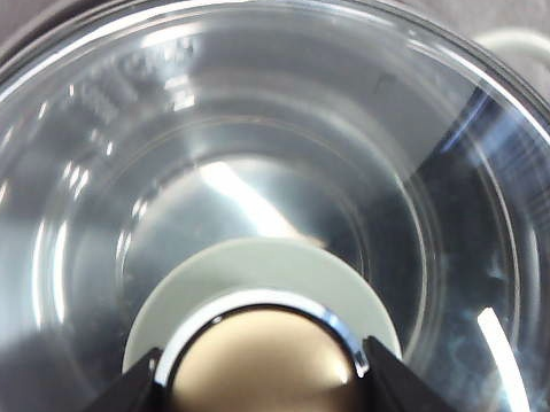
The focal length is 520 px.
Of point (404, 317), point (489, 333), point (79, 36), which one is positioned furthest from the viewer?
point (404, 317)

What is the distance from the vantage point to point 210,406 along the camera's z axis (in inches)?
4.03

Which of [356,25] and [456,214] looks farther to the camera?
[456,214]

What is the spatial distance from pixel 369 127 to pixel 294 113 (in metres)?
0.04

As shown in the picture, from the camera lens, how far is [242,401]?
103 mm

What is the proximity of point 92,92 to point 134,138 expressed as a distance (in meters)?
0.05

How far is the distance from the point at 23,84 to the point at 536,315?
7.95 inches

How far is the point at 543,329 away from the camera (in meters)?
0.20

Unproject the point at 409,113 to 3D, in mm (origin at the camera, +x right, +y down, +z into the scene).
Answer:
(57, -39, 225)

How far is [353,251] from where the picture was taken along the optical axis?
0.29 meters

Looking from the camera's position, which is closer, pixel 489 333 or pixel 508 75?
pixel 508 75

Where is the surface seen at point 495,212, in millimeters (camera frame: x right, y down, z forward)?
(91, 3, 216)

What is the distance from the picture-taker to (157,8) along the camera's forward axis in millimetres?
167

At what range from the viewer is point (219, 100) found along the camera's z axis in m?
0.25

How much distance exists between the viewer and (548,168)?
18.5 cm

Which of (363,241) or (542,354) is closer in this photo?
(542,354)

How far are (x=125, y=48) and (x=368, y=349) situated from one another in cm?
12.8

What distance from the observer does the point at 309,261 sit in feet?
0.44

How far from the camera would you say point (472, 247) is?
0.24 metres

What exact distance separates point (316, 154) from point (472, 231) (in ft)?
0.29

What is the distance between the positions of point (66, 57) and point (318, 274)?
0.353ft

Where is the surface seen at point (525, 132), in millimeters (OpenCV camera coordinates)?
(87, -25, 185)

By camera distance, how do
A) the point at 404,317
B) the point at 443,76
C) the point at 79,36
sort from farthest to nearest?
the point at 404,317
the point at 443,76
the point at 79,36
